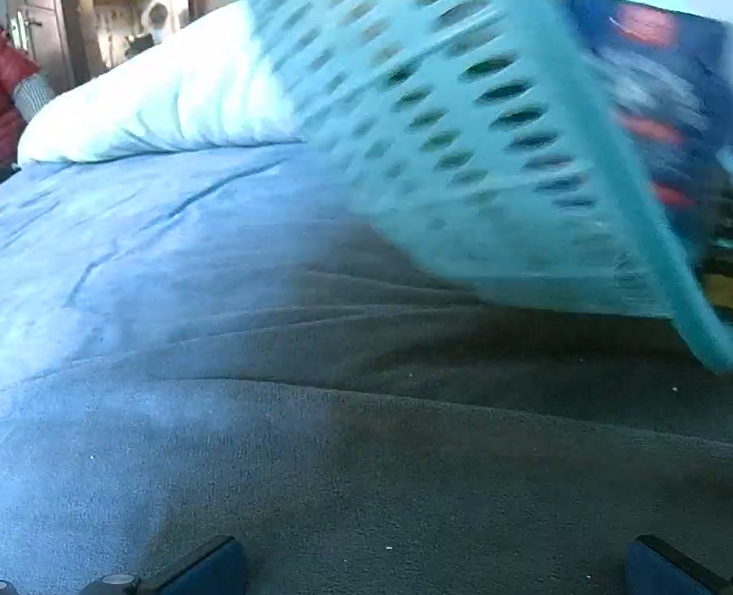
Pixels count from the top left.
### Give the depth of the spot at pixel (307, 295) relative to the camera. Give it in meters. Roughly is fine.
about 0.28 metres

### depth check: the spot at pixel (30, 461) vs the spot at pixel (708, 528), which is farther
the spot at pixel (30, 461)

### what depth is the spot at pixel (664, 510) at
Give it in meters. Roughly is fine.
about 0.13 metres

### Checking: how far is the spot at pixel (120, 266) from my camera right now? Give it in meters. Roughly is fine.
about 0.37 metres

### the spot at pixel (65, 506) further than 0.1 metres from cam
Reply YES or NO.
YES

